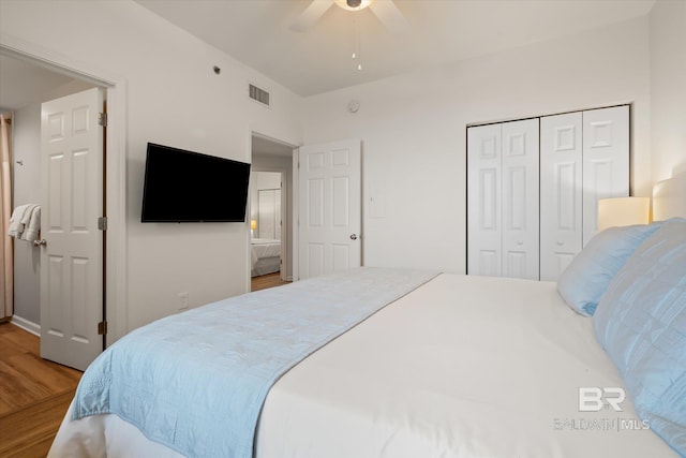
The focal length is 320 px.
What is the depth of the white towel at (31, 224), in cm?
311.5
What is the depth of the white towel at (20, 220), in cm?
325.6
